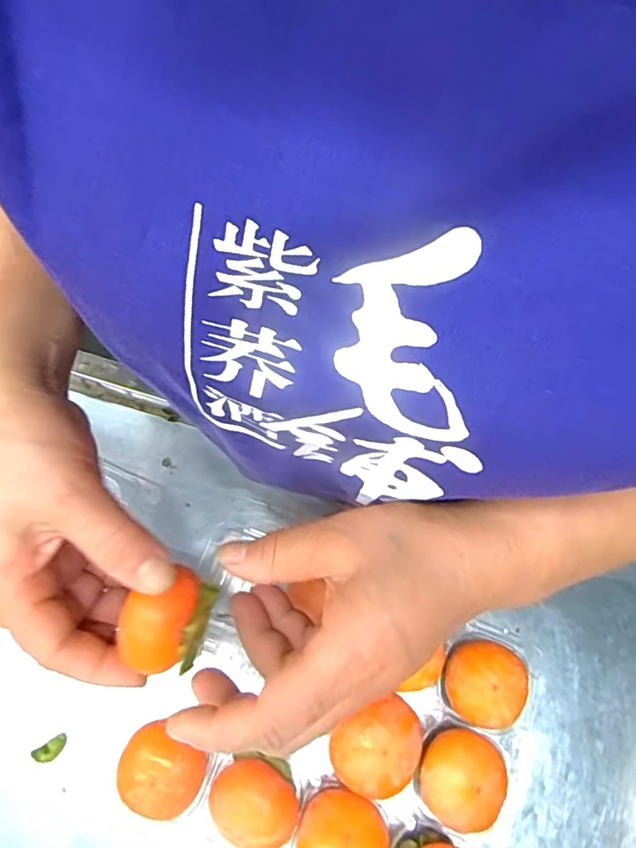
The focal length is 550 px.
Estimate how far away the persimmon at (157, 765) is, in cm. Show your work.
Edges: (185, 744), (132, 811)
Actual size ~ 4.9 cm
Size in the image = sqrt((185 - 132)**2 + (811 - 744)**2) = 85 px
Depth = focal length * actual size / size in the image = 550 * 4.9 / 85 = 31.7 cm
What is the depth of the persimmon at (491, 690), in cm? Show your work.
Edges: (485, 640), (486, 729)
Actual size ~ 5.5 cm
Size in the image = sqrt((486 - 485)**2 + (729 - 640)**2) = 89 px
Depth = focal length * actual size / size in the image = 550 * 5.5 / 89 = 34.0 cm
